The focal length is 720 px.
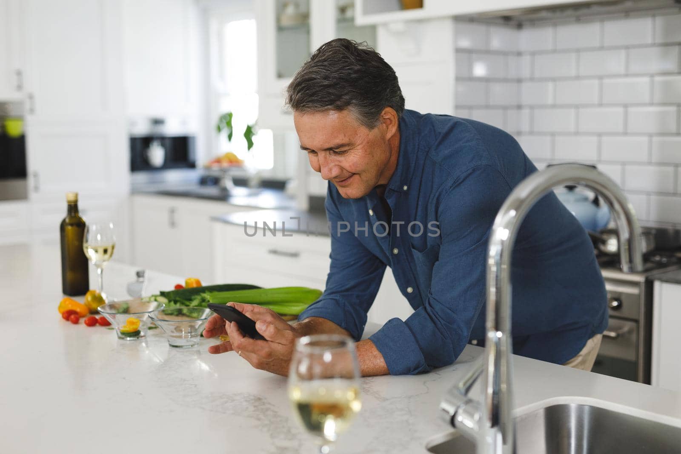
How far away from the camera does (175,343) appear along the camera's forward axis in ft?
5.43

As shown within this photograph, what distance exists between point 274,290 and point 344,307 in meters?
0.21

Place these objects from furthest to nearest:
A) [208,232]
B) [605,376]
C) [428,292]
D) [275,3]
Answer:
[208,232] → [275,3] → [428,292] → [605,376]

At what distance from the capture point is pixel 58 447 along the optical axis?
1.12 m

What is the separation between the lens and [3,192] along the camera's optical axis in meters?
4.82

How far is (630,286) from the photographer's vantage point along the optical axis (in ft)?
8.01

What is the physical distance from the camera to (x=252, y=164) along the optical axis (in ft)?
19.0

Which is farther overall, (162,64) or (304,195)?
(162,64)

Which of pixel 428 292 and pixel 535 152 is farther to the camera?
pixel 535 152

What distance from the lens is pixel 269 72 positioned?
155 inches

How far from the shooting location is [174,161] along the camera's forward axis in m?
5.95

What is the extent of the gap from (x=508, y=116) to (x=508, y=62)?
25 cm

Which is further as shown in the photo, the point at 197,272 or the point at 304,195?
the point at 197,272

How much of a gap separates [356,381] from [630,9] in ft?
8.37

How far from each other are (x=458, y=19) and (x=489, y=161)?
1673 mm

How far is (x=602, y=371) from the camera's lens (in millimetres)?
2557

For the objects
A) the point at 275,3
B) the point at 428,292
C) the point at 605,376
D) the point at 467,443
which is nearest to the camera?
the point at 467,443

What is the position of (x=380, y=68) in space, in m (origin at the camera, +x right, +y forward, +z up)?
(0.09, 1.56, 0.34)

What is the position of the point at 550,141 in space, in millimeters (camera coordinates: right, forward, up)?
(946, 3248, 387)

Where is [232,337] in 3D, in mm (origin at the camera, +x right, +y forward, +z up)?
(-215, 1432, -220)

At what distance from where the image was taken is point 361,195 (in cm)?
165

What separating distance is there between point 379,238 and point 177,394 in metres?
0.65

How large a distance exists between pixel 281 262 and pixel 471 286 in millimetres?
2155
